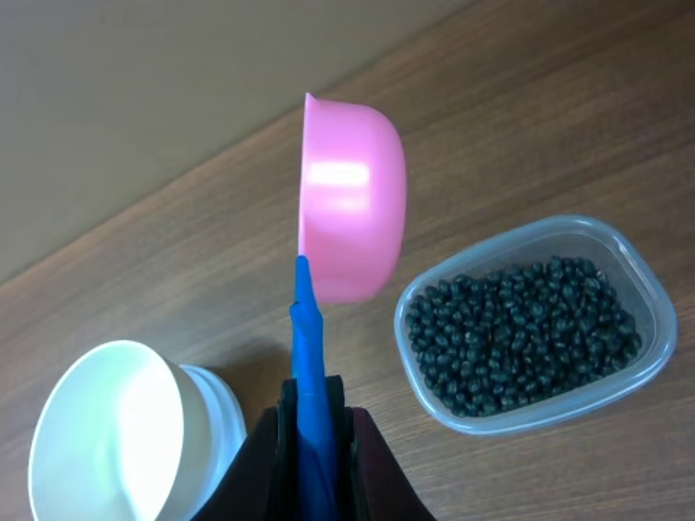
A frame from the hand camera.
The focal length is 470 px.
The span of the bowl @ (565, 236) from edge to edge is 16.1 cm.
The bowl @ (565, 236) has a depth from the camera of 31.6 cm.
